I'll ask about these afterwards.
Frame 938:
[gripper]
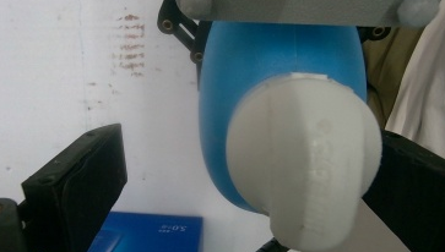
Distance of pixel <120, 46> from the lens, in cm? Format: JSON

{"result_cm": 31.3}

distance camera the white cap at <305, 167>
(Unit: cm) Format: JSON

{"result_cm": 5.7}

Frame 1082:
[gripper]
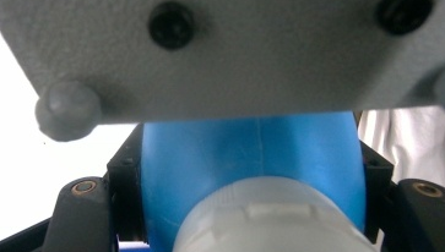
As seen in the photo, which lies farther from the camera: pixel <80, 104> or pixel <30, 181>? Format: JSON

{"result": "pixel <30, 181>"}

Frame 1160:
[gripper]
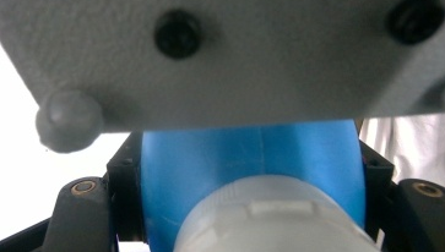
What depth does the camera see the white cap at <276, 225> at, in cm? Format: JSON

{"result_cm": 5.1}

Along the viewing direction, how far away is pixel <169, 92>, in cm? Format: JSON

{"result_cm": 4.5}

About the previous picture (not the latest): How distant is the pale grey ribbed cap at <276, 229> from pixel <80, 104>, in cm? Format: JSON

{"result_cm": 4.1}

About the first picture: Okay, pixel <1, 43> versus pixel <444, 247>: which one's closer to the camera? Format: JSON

{"result": "pixel <444, 247>"}

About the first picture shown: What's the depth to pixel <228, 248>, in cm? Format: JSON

{"result_cm": 37.8}

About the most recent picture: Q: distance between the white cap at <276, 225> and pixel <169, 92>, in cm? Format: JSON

{"result_cm": 3.2}

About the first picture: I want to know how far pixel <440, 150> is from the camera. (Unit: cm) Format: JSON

{"result_cm": 37.5}

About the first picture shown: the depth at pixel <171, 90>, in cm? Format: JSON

{"result_cm": 32.5}

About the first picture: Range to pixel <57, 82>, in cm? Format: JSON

{"result_cm": 32.4}

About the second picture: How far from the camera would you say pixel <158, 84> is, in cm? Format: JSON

{"result_cm": 4.5}

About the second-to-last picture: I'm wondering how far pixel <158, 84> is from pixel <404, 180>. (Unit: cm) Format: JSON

{"result_cm": 7.0}

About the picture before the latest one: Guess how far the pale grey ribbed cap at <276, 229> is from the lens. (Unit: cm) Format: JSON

{"result_cm": 5.0}

